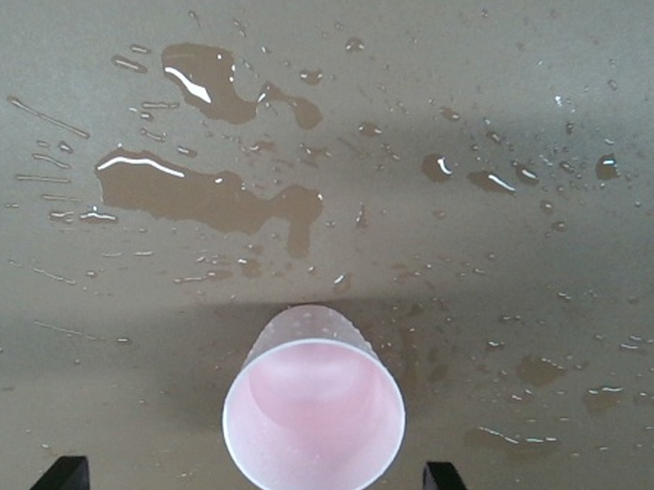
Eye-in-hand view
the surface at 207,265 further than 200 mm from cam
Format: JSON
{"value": true}
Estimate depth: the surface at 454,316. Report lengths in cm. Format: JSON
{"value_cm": 31.7}
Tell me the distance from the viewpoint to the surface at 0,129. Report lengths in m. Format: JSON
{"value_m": 0.281}
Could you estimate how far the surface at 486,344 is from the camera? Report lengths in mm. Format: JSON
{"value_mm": 322}
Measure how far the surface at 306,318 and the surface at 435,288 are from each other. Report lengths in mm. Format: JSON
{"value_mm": 81}
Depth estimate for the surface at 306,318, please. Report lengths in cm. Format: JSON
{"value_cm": 27.2}
